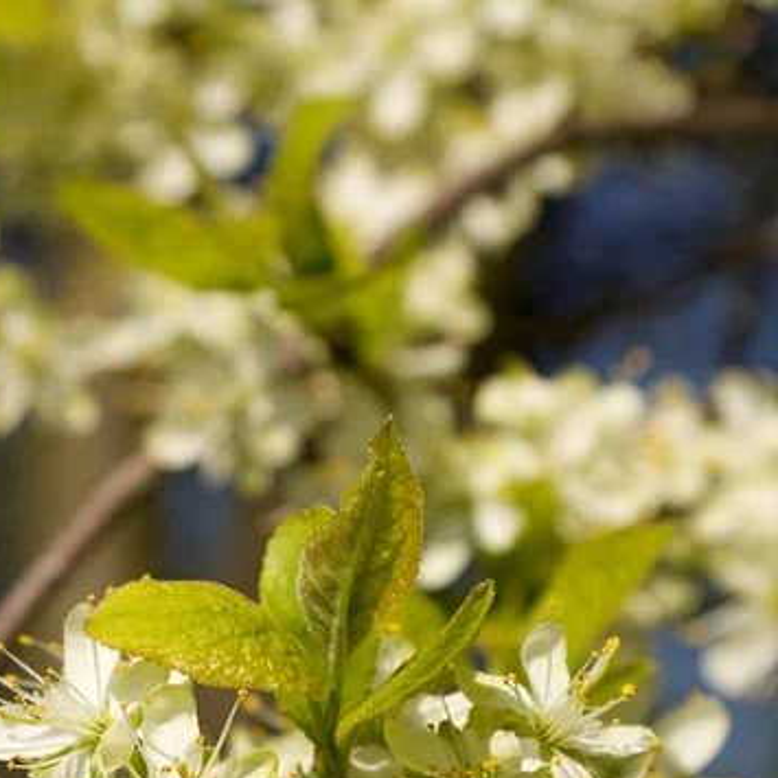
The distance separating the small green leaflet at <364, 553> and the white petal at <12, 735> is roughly 0.04 m.
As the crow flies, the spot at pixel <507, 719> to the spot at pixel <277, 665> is 0.02 m.
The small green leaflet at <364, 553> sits 0.19 m from the camera.
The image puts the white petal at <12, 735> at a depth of 0.20 m.
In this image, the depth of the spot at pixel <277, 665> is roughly 0.19 m.
